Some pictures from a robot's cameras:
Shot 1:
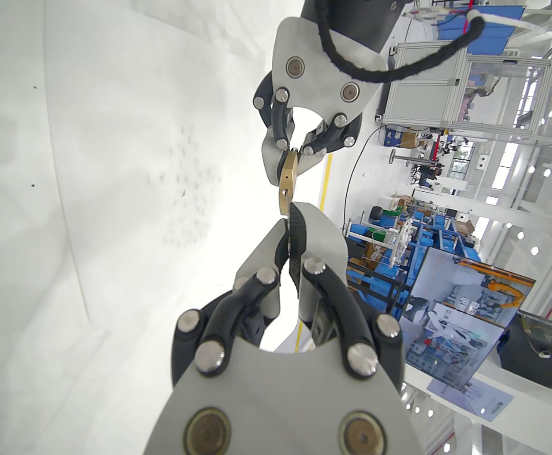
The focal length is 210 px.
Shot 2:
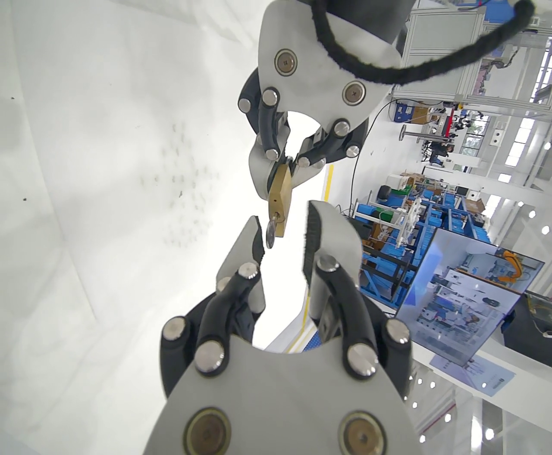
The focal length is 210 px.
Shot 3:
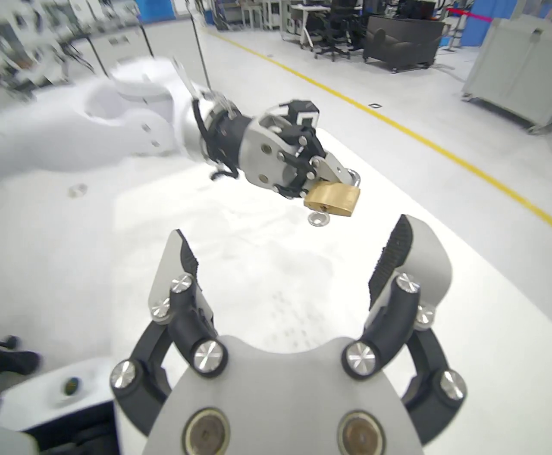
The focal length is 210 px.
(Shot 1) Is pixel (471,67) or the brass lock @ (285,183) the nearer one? The brass lock @ (285,183).
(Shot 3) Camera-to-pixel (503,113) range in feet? Around 7.2 ft.
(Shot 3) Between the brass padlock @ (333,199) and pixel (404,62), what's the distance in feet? Around 14.1 ft.
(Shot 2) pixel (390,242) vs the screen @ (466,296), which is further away Pixel (390,242).
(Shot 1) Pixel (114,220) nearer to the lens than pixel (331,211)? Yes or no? Yes.
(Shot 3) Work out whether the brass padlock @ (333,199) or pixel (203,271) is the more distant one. Pixel (203,271).
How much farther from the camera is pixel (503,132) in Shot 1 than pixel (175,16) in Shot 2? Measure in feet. 6.4 ft.
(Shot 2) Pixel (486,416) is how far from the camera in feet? Around 9.1 ft.
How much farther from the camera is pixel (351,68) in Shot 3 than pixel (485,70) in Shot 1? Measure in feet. 4.0 ft.
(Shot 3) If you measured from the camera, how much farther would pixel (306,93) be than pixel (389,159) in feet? Around 3.4 ft.
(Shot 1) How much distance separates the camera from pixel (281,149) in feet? Around 0.5 ft.
